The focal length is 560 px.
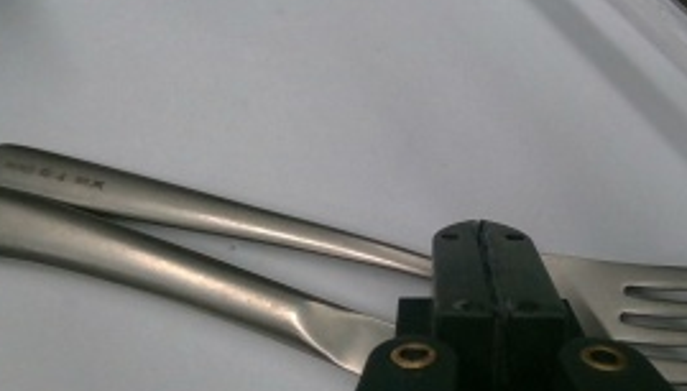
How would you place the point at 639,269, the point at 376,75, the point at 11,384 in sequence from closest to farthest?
the point at 639,269 → the point at 11,384 → the point at 376,75

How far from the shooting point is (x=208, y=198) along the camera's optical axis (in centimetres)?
13.4

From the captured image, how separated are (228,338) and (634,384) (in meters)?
0.085

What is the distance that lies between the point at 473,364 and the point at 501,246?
0.076ft

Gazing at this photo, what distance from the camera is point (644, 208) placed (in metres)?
0.113

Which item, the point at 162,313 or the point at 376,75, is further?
the point at 376,75

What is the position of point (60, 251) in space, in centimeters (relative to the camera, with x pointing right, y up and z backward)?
(-6.4, -1.3, -13.6)

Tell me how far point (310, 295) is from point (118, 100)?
8.2cm

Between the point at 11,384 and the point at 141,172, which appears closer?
the point at 11,384

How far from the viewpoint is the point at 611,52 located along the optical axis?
0.135 meters

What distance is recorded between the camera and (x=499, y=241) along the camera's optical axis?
0.088 meters

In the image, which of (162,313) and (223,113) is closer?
(162,313)

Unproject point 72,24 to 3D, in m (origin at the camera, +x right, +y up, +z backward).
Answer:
(-0.079, 0.050, -0.179)

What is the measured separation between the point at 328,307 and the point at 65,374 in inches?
2.27

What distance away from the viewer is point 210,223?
131 millimetres

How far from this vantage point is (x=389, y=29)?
0.504 ft

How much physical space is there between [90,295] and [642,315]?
4.66 inches

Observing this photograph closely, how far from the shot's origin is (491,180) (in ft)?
0.409

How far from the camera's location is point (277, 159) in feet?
0.460

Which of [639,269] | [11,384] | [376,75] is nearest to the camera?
[639,269]

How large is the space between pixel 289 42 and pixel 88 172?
0.201ft

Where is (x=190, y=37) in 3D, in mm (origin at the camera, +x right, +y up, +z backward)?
(-43, 45, -167)

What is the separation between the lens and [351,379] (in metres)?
0.110
